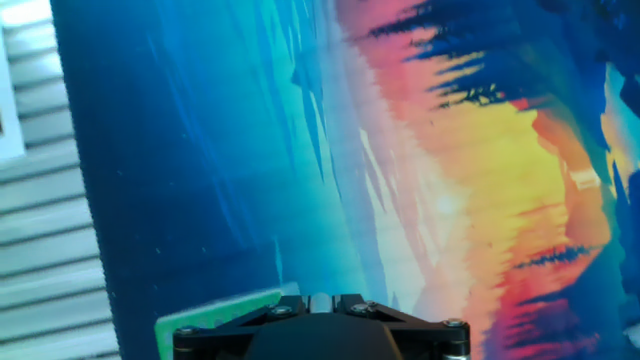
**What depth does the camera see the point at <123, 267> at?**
About 578 millimeters.

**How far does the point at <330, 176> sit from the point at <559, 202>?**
About 276 millimeters.

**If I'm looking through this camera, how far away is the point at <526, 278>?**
About 535 millimeters.

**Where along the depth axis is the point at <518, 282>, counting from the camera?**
About 536 millimeters.

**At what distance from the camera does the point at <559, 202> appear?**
About 541 millimeters.

